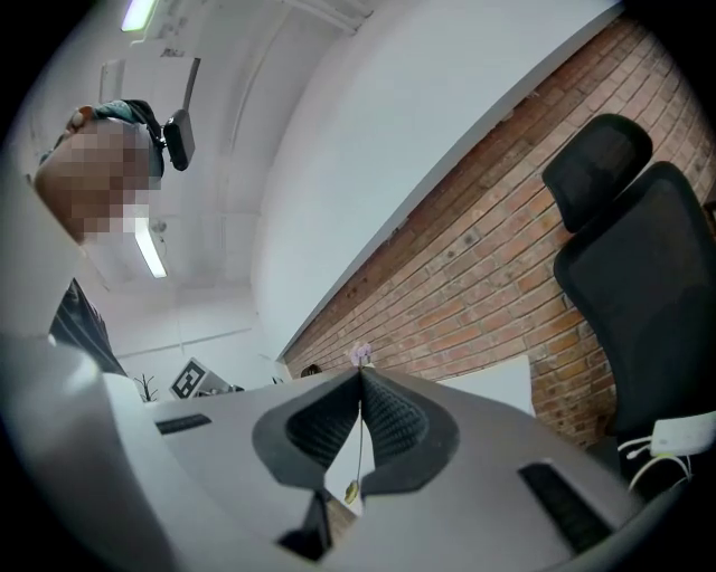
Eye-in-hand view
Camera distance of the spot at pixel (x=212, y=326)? 2352 mm
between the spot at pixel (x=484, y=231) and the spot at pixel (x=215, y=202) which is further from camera the spot at pixel (x=215, y=202)
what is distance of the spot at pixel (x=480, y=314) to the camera 541 mm
